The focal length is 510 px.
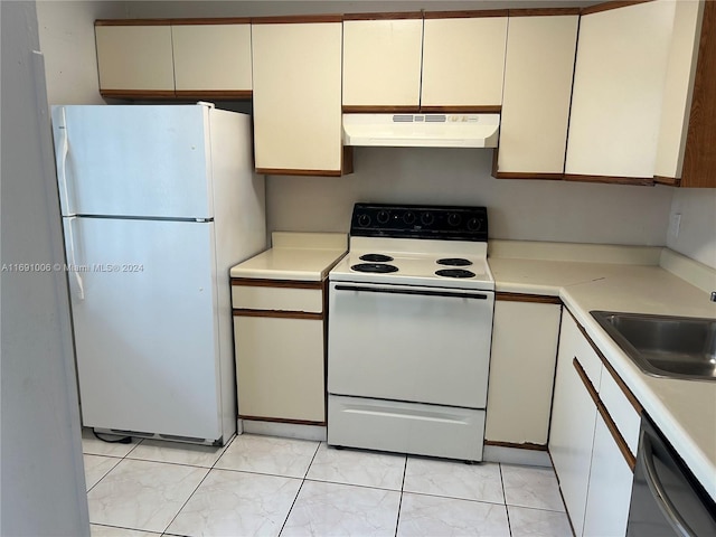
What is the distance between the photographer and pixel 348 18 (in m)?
2.37

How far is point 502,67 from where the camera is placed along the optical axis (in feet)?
7.55

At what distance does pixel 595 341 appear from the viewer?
1.65 metres

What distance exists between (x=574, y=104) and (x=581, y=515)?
1682 millimetres

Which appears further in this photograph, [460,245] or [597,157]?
[460,245]

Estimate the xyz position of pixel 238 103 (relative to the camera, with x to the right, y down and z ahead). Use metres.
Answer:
(-0.67, -0.92, 2.83)

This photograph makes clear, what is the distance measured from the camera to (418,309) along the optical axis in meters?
2.29

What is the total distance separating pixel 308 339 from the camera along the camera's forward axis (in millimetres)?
2455

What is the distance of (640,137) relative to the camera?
2094 millimetres

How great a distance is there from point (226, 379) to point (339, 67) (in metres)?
1.62

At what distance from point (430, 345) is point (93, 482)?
1.63 m

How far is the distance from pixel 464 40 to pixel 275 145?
102 cm

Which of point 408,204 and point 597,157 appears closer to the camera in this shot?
point 597,157

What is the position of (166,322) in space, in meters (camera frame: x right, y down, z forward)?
(-0.89, 0.25, 2.37)

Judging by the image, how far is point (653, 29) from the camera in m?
1.97

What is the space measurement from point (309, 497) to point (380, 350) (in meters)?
0.70

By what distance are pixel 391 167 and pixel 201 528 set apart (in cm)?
195

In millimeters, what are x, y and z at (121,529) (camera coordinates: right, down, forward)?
(-926, 1022, 1985)

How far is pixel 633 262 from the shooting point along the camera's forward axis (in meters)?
2.66

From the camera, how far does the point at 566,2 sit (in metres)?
2.48
